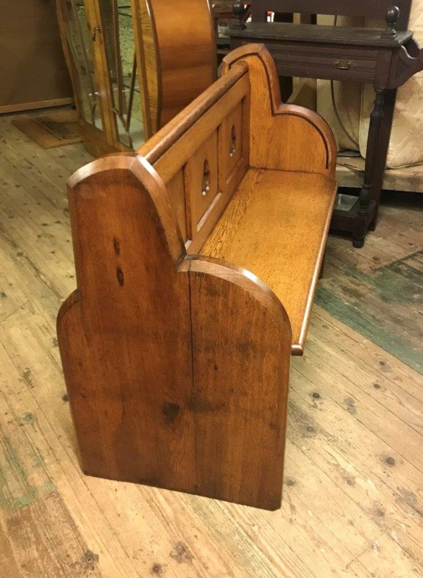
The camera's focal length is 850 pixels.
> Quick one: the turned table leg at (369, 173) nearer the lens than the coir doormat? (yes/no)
yes
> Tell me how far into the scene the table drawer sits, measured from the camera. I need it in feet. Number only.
10.3
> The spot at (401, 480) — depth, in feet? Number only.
8.1
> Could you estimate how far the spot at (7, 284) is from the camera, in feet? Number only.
10.7
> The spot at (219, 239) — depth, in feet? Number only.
8.5
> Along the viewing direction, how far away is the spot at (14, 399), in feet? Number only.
8.9
